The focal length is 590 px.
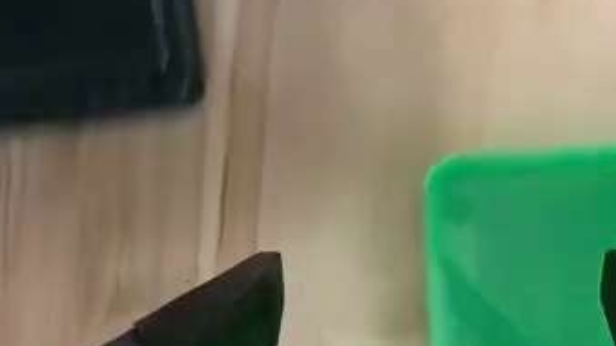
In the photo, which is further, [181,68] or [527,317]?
[527,317]

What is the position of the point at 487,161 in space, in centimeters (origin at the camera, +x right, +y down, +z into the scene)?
(6.2, -0.4, 19.7)

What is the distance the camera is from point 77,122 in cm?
20.3

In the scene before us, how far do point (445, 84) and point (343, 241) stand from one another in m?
0.07

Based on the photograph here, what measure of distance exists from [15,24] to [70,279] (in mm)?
83

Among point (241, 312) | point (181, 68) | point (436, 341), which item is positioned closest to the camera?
point (241, 312)

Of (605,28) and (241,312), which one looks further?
(605,28)

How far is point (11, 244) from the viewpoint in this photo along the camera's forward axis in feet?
0.69

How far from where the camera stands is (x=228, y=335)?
0.08 meters

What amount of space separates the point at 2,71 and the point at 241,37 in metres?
0.07

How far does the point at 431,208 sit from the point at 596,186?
0.223 feet

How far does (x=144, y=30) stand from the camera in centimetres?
19.6

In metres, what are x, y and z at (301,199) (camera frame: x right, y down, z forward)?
(-0.001, 0.009, 0.212)

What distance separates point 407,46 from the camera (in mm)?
207

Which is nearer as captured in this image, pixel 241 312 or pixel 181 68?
pixel 241 312

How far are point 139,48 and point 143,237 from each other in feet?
0.21

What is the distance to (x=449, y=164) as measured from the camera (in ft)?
0.65

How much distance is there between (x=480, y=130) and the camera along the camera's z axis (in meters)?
0.21

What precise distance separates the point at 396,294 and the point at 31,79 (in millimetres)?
141

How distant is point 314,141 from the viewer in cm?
20.9

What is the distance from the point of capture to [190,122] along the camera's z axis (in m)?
0.21

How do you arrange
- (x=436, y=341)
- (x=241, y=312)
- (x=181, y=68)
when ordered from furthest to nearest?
(x=436, y=341)
(x=181, y=68)
(x=241, y=312)

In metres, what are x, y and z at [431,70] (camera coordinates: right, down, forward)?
(0.045, -0.037, 0.208)
